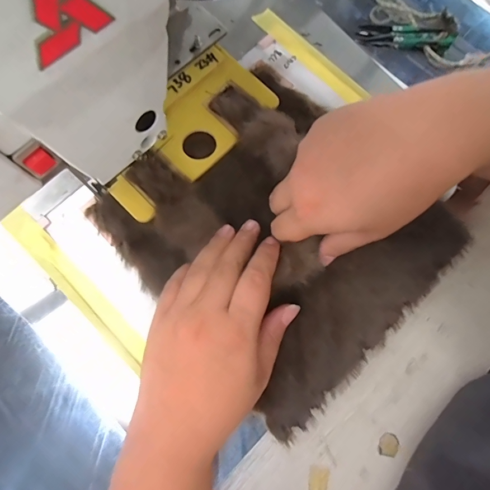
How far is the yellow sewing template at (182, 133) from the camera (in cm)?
32.9
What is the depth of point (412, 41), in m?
0.372
